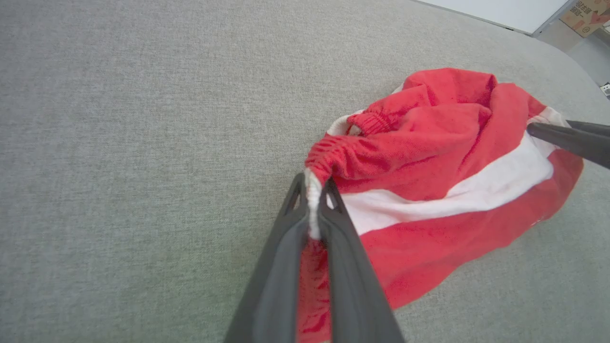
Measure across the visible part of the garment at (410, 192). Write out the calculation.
Real size ≈ 12.6 cm
Opposite edges: (362, 111), (455, 268)
Apparent size = √((455 − 362)² + (268 − 111)²) = 182 px
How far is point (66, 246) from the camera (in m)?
0.118
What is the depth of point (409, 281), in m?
0.137
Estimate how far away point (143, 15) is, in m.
0.192
